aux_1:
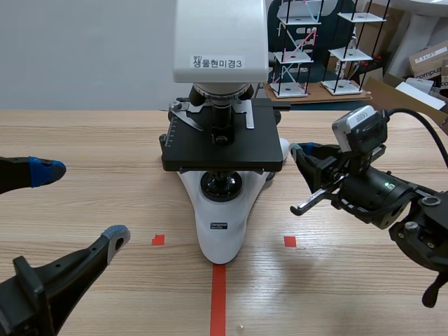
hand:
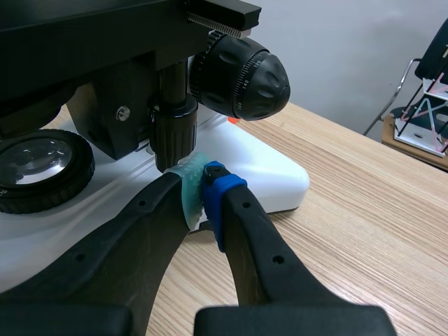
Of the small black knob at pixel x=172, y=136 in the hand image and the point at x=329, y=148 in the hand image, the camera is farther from the point at x=329, y=148 in the hand image.
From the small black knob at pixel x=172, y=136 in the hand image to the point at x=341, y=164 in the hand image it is 0.25 m.
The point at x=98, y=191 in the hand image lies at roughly 0.17 m from the camera.
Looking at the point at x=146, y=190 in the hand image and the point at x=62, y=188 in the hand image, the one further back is the point at x=62, y=188 in the hand image.
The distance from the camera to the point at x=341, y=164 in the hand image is 0.33 m.
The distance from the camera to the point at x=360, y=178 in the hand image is 0.32 m.
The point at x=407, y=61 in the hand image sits 1.05 m from the camera.
